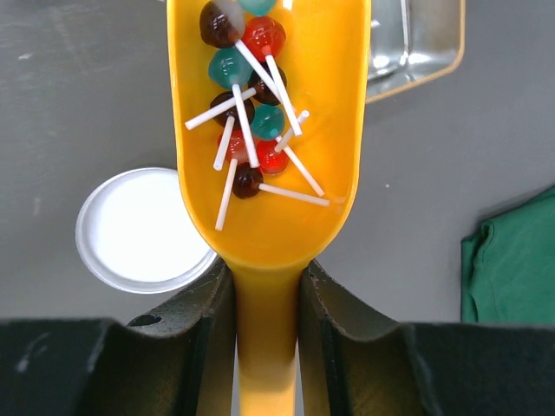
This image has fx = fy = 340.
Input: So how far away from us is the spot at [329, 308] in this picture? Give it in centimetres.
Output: 8.5 cm
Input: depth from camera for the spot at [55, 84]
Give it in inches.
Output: 6.8 in
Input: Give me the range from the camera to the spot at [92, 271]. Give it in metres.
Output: 0.214 m
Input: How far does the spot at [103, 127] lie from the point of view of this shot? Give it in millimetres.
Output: 188 mm
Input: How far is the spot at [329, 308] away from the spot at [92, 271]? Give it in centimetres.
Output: 18.4 cm
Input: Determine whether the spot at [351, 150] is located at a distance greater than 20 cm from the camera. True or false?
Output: false
